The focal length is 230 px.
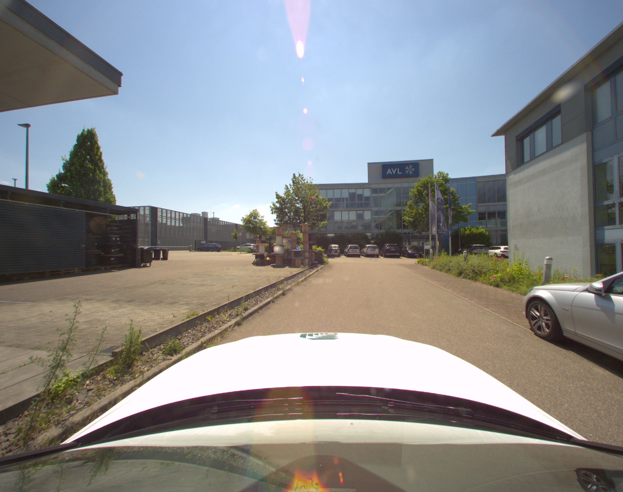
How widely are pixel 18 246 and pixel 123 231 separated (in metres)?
5.17

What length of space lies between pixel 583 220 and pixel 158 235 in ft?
194

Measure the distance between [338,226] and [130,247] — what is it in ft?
93.0

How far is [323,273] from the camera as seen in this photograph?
42.4 ft

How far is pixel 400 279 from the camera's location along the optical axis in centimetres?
1000

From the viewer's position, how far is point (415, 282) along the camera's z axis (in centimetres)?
929

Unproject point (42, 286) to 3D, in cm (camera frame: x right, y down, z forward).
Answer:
(-996, 149, 850)

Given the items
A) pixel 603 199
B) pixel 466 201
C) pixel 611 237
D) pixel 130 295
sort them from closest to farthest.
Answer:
pixel 130 295 < pixel 611 237 < pixel 603 199 < pixel 466 201

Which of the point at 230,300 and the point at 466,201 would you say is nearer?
the point at 230,300

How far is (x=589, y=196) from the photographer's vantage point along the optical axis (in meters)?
9.83

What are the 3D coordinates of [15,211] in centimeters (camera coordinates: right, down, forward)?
(-1173, -126, 910)

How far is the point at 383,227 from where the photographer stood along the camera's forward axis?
129ft

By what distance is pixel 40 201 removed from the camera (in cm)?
1064

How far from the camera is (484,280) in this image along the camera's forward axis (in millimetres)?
9029

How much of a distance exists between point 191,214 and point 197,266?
194 ft

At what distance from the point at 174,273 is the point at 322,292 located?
836 cm

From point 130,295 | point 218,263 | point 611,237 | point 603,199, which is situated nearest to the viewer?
point 130,295

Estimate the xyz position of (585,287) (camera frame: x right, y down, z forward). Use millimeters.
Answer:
(3439, 536, 2972)

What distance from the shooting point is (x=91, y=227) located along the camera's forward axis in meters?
13.2

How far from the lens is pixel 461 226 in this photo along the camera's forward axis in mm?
35419

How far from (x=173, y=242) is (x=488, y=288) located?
5892 centimetres

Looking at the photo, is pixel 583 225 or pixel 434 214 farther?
pixel 434 214

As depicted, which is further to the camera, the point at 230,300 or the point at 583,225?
the point at 583,225
